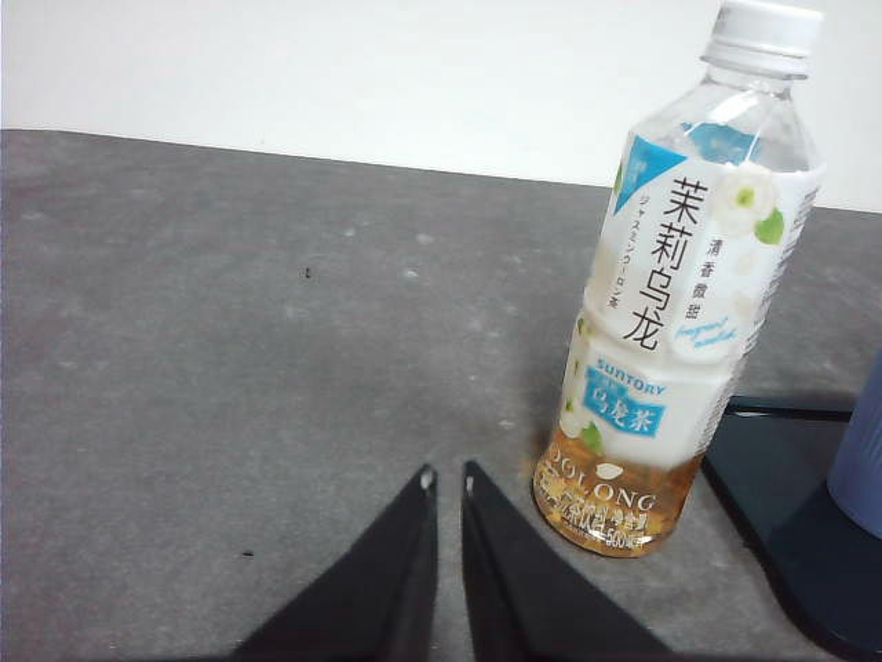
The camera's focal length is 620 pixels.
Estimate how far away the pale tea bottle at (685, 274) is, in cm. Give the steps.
True size ≈ 6.0 cm
Endpoints: (598, 238), (768, 309)
Apparent size = √((768 − 598)² + (309 − 238)²) = 184 px
Depth = focal length × true size / apparent size = 620 × 6.0 / 184 = 20.2 cm
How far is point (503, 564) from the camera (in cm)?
8.3
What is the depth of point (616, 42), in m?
0.67
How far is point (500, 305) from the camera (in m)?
0.46
